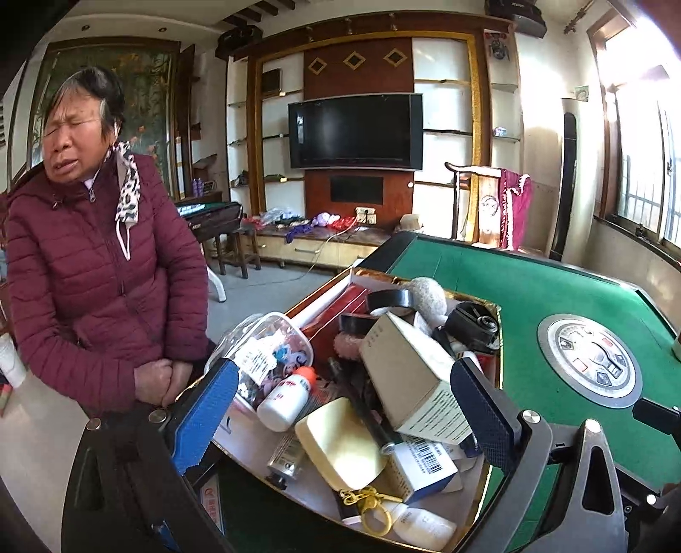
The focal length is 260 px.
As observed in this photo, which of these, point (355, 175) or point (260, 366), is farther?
point (355, 175)

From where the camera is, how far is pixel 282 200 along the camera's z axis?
247.8 centimetres

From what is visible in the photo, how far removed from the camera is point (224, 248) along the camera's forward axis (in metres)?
2.29

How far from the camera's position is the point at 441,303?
27.6 cm

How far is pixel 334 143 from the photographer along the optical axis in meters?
1.97

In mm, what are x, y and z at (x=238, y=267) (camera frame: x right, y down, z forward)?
(-964, -199, 2285)

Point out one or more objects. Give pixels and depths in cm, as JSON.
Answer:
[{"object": "crammed gold-rimmed box", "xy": [496, 353], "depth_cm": 22.1}]

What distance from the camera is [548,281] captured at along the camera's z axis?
0.43m

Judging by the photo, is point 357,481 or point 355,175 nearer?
point 357,481

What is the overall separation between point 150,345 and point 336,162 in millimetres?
2058

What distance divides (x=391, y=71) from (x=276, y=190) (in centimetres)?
161.0

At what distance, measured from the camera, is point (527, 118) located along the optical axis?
1285 millimetres

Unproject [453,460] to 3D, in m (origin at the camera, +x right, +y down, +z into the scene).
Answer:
(0.076, 0.118, 0.139)

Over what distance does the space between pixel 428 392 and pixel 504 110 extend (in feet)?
7.38

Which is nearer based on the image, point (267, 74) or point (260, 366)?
point (260, 366)

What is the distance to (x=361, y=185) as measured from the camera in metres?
2.13

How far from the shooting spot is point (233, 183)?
2.42 m

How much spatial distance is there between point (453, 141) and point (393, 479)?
221.5 cm
